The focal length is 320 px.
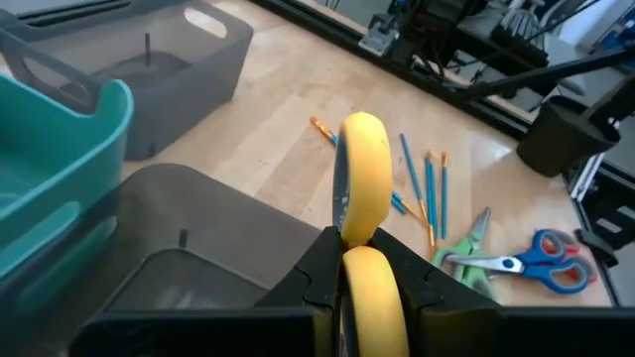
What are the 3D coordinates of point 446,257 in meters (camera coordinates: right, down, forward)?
(0.129, 0.077, 0.326)

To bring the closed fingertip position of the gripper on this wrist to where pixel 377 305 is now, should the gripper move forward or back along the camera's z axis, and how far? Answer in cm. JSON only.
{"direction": "back", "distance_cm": 4.5}

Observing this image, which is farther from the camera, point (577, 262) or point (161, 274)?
point (577, 262)

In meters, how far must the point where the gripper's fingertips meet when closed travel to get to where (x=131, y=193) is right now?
0.15

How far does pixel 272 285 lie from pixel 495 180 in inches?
15.18

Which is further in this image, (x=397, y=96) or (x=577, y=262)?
(x=397, y=96)

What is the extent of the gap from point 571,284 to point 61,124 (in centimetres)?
51.4

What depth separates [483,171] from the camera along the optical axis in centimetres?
48.3

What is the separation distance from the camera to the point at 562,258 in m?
0.38

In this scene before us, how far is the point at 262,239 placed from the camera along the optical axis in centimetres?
21.5

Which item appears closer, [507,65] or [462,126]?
[462,126]

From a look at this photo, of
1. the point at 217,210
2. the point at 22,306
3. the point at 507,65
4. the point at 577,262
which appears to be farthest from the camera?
the point at 507,65

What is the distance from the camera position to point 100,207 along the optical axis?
0.17 metres

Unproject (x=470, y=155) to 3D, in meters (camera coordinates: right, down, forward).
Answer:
(0.236, -0.041, 0.501)

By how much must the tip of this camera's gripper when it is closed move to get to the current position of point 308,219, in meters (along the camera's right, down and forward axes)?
(-0.021, 0.017, 0.196)

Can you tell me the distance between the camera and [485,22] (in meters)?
0.86

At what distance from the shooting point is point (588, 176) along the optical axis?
0.53 m

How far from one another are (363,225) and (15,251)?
0.479 feet

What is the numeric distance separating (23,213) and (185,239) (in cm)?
12.7

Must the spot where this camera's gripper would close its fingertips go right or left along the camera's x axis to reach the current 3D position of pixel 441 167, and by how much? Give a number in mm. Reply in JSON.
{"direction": "right", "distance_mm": 159}

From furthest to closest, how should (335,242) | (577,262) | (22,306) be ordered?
(577,262), (22,306), (335,242)

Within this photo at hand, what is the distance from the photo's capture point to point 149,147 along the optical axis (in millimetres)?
280

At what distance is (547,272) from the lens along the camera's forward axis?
1.155 feet

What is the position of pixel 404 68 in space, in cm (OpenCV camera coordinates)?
(15.9, -21.2, 60.3)

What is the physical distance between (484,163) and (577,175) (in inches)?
7.10

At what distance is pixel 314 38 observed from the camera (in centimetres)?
60.3

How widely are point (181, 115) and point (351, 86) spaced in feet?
1.00
